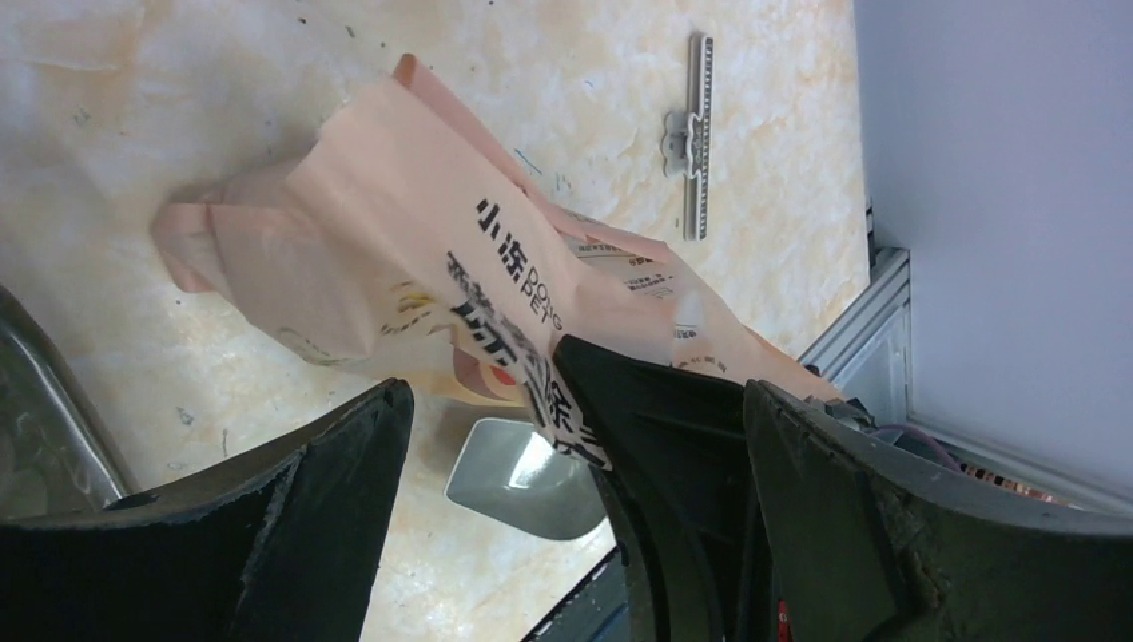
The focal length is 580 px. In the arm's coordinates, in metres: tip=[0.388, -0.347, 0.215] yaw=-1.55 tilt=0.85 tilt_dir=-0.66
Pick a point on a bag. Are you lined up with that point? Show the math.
Bag: at (388, 248)
Going straight down, the gripper lands at: (510, 362)
Error right in the image ≈ -0.034 m
Error up in the image ≈ 0.037 m
Image right, in the arm's axes = (cos(yaw), sin(yaw)) = (cos(-1.55), sin(-1.55)) = (0.021, -1.000)
Image up, in the arm's axes = (-sin(yaw), cos(yaw)) = (1.000, 0.021)
Move = error right * image right + error up * image up = -0.034 * (0.021, -1.000) + 0.037 * (1.000, 0.021) = (0.036, 0.035) m
Goal = tip + move = (0.388, -0.347) + (0.036, 0.035) = (0.424, -0.312) m
Distance to move = sqrt(0.036^2 + 0.035^2) = 0.050 m
Lined up (within 0.02 m)? 0.050 >= 0.02, so no
